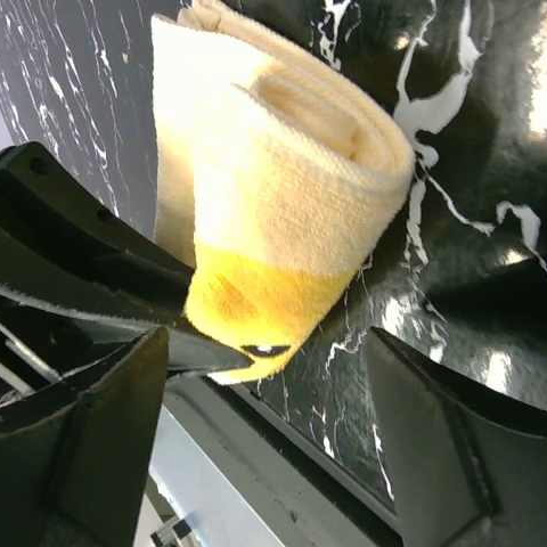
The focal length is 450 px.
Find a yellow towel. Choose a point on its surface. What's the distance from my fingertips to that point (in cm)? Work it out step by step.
Where the fingertips would meet: pixel (265, 336), depth ≈ 14.9 cm
Yellow towel: pixel (285, 170), depth ≈ 11.1 cm
Ahead = object depth − fingertip depth = 11.1 − 14.9 = -3.8 cm
Right of the fingertips ≈ 0.5 cm
Down from the fingertips ≈ -4.6 cm
Distance = √(ahead² + right² + down²) = √((-3.8)² + 0.5² + (-4.6)²) = 6.0 cm
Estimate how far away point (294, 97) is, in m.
0.118
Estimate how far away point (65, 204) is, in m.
0.180
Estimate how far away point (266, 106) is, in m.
0.109
